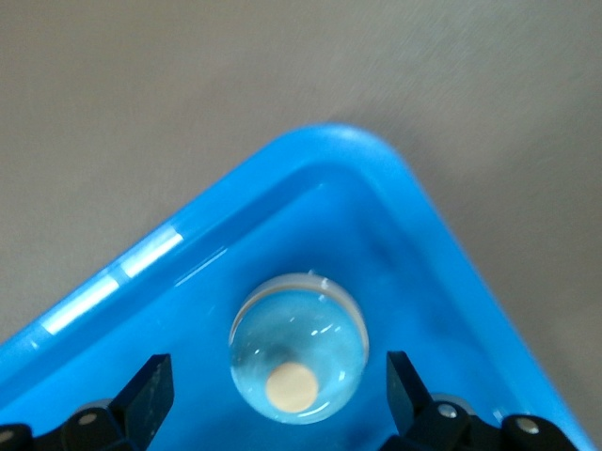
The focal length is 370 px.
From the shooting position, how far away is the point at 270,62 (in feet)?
0.539

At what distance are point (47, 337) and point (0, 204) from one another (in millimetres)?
82

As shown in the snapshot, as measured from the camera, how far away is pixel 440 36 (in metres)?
0.157

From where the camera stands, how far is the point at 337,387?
0.143 m

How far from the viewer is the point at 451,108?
161mm

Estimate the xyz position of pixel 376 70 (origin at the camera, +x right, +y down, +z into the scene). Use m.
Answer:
(0.033, -0.070, 0.161)

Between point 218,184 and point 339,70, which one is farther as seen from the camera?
point 339,70

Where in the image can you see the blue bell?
[298,348]

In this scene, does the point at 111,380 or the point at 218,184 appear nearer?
the point at 218,184

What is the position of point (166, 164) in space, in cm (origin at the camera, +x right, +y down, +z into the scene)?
(-6.6, -3.0, 17.5)

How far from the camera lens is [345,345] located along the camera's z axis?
0.144m

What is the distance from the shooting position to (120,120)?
174 millimetres

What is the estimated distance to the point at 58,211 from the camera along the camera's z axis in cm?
18.4

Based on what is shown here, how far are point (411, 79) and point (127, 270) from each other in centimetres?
14.6

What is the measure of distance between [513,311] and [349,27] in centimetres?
15.3

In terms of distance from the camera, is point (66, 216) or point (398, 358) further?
point (66, 216)

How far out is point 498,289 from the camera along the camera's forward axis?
17.2 cm

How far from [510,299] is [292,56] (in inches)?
6.01
